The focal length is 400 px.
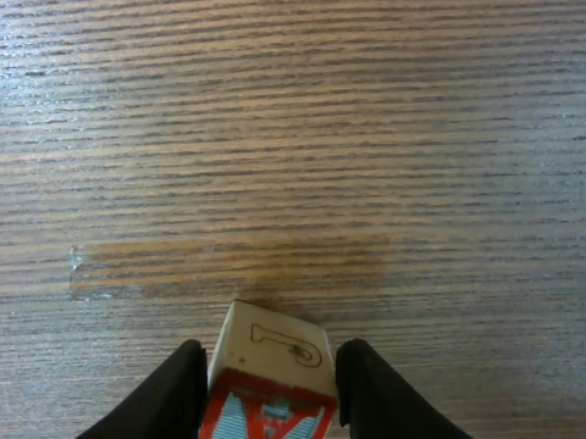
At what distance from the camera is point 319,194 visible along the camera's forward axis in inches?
4.28

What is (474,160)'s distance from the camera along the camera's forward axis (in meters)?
0.109

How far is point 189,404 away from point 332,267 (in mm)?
54

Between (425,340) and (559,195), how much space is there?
57mm

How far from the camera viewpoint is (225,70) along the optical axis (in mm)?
99

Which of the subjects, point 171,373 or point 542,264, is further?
point 542,264

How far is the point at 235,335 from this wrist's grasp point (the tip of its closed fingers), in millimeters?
12

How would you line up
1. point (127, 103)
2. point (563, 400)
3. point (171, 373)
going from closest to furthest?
point (171, 373), point (127, 103), point (563, 400)

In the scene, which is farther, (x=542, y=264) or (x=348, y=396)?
(x=542, y=264)

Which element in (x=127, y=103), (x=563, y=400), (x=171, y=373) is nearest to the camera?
(x=171, y=373)

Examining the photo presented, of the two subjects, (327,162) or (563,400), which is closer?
(327,162)

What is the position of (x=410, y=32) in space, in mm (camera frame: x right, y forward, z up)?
(29, 99, 46)

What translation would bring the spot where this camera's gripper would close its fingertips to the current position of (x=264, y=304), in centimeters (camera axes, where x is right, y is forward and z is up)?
(-0.4, 2.2, 0.9)

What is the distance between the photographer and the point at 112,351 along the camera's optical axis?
11.9 cm

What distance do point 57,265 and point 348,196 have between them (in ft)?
0.279

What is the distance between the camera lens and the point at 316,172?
10.7 cm

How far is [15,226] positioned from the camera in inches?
4.24

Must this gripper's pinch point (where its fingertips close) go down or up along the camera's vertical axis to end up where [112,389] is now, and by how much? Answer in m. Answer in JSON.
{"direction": "down", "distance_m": 0.020}

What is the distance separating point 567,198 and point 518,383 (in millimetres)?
61

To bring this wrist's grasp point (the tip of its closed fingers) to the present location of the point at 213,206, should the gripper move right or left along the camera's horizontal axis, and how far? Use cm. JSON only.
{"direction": "left", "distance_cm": 1.8}

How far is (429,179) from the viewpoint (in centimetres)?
11.0

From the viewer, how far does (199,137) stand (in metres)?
0.104

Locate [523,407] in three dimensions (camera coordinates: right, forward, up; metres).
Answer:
(0.076, 0.132, -0.062)

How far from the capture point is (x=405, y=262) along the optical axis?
11.5 centimetres

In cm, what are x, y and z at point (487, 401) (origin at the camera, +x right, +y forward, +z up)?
(6.3, 13.0, -6.0)

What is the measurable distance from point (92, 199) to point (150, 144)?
23mm

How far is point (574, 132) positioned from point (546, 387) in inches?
3.20
